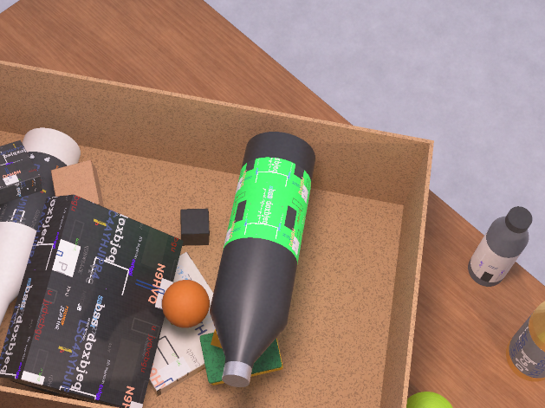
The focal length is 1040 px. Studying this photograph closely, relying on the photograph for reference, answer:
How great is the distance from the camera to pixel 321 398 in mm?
1288

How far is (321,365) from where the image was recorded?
130.7 cm

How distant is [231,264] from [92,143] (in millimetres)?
349

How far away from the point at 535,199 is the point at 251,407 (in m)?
1.43

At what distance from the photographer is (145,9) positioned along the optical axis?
5.050 ft

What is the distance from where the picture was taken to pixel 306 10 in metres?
2.72

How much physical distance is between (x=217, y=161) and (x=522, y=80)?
1.48m

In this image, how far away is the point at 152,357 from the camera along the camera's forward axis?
1.24 meters

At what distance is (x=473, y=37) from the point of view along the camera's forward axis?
8.935 ft

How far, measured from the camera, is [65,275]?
1160 millimetres

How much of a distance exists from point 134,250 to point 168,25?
43.8 centimetres

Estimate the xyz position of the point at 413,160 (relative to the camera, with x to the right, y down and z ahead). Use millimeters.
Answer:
(178, -55, 1314)

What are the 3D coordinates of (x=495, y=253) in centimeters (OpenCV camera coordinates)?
(27.7, 6.1, 129.7)

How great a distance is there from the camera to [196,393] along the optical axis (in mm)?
1278

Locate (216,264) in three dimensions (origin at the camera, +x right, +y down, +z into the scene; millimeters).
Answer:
(-73, 79, 1358)

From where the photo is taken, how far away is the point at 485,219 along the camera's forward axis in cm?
247.9
